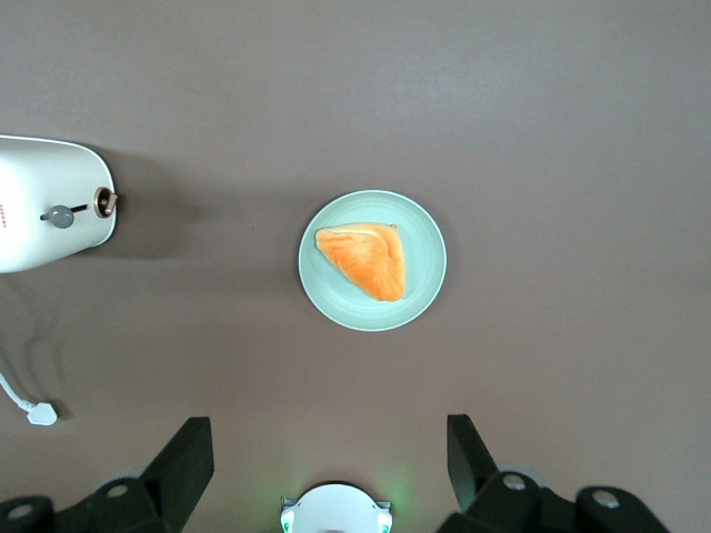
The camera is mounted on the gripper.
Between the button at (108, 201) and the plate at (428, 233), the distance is 16 inches.
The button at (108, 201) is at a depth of 21 inches.
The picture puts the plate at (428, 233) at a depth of 23 inches.
